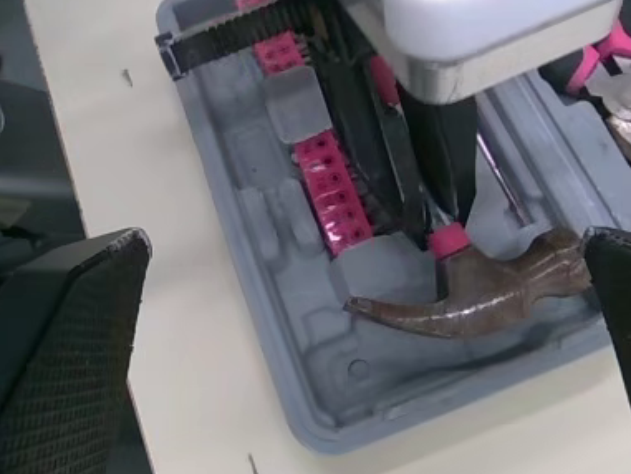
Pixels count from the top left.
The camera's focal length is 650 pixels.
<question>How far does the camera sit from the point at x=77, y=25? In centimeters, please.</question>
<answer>30.0</answer>
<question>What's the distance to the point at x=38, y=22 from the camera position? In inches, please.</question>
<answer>12.0</answer>
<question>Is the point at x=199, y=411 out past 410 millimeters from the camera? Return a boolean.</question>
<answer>False</answer>
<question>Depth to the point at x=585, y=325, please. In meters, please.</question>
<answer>0.207</answer>
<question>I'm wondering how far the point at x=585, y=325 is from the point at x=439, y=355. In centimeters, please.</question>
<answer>4.8</answer>
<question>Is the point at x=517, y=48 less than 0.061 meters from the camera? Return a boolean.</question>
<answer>False</answer>
